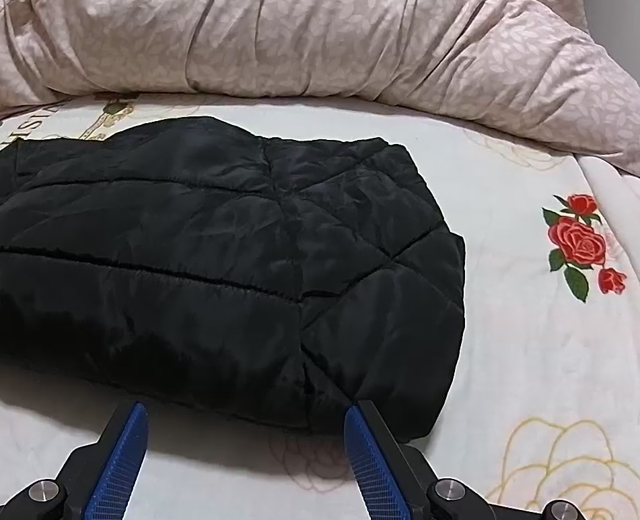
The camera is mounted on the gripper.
### Determine whether the spot at x=218, y=399 is positioned farther from the camera than the spot at x=28, y=175. Return a boolean.
False

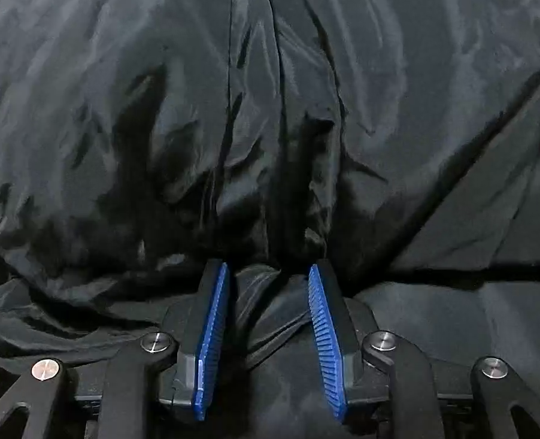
### Determine whether the spot at x=255, y=291 is positioned farther from the camera than the spot at x=430, y=417. Return a boolean.
True

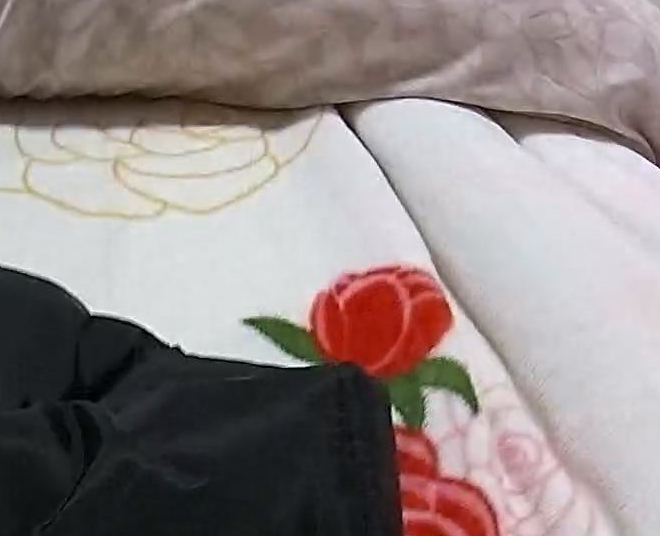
### Determine whether the spot at x=316, y=512 is positioned farther from the camera than the spot at x=463, y=426. Return a boolean.
False

